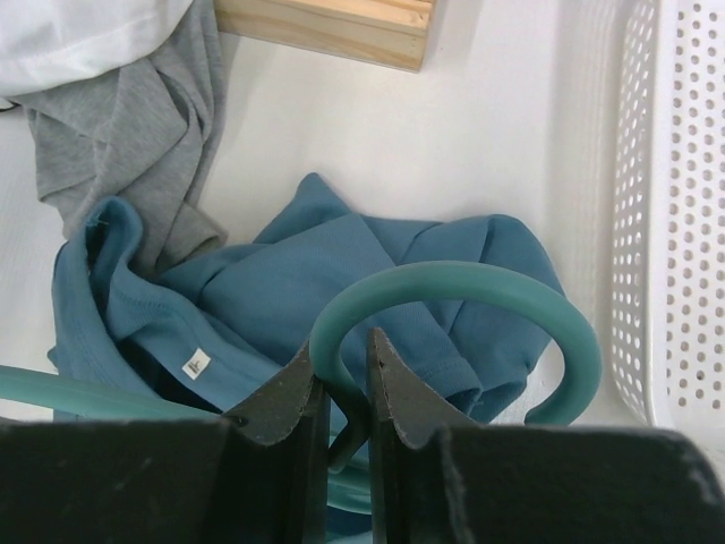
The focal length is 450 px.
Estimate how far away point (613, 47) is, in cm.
30.1
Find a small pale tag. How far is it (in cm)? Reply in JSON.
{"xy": [199, 359], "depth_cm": 24.8}
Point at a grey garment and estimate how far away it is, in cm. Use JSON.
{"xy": [131, 133], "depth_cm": 25.7}
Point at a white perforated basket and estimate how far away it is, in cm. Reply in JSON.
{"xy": [655, 152], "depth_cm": 21.1}
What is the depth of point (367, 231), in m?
0.26
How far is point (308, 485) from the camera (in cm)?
7.2
